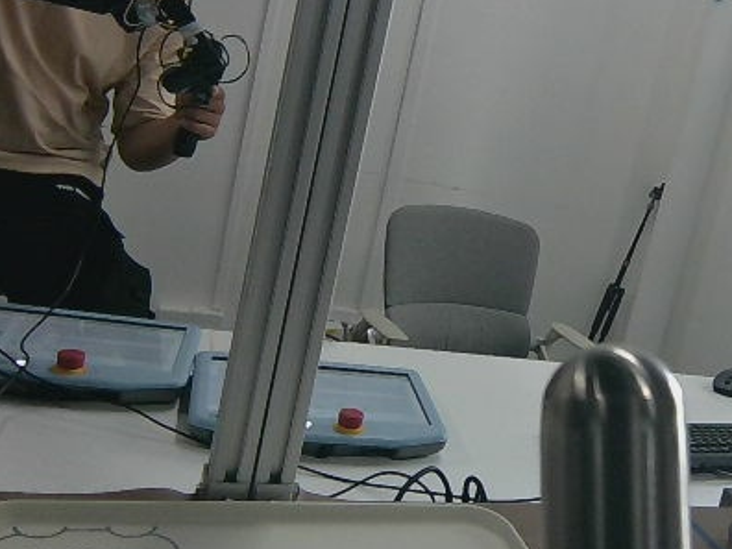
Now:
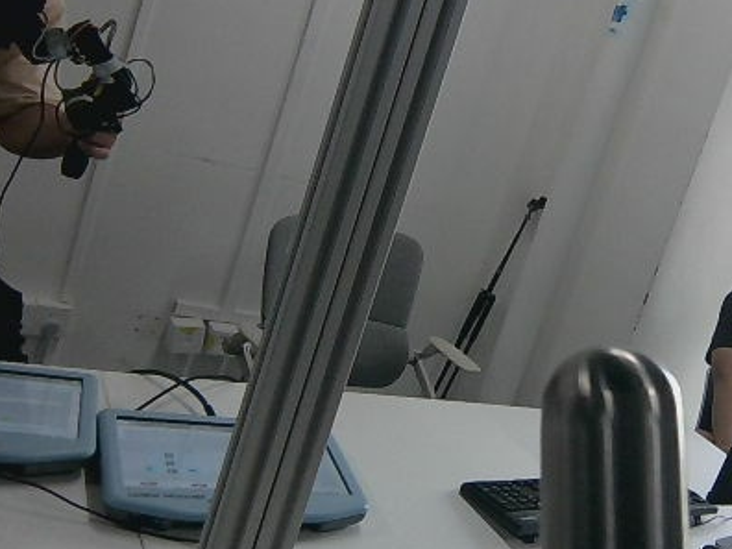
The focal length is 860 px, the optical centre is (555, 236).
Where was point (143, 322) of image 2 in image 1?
hidden
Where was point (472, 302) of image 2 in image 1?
[602, 295]
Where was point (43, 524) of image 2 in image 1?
[131, 441]
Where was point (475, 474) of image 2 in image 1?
hidden
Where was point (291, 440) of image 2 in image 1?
[294, 293]
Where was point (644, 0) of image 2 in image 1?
out of view
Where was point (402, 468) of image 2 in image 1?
[492, 412]
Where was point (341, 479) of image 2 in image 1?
[422, 413]
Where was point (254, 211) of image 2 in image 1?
[381, 214]
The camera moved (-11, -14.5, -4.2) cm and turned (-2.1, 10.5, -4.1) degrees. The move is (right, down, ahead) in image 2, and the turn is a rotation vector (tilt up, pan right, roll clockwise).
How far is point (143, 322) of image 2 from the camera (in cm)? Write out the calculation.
In image 1: hidden, so can't triangulate
Estimated depth ≈ 250.4 cm
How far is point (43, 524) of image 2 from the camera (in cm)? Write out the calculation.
In image 1: (131, 441)
Lens distortion: small
With the camera's turn undone = (131, 441) rotated by (2.1, -10.5, 4.1) degrees = (-97, 390)
Parallax in x = -97 - 43 = -140 px
Pixels from centre = -97 - 555 = -652 px
Depth = (focal length × move right - pixels from centre × move ahead) / parallax = (860 × (-11) - (-652) × (-4.2)) / (-140) = (-9460 - 2738.4) / (-140) = -12198.4 / (-140) = 87.1 cm
